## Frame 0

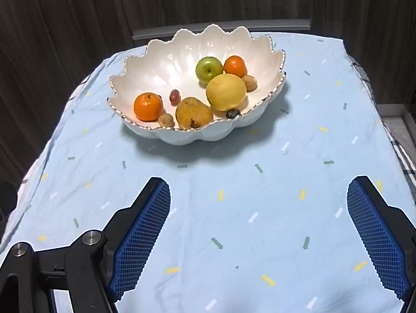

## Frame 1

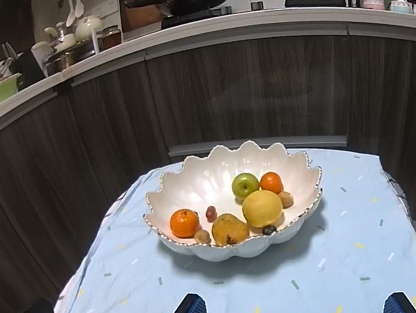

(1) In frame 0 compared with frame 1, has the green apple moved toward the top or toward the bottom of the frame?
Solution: toward the top
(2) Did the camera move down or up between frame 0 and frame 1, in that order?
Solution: up
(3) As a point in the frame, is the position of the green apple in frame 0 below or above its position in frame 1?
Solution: above
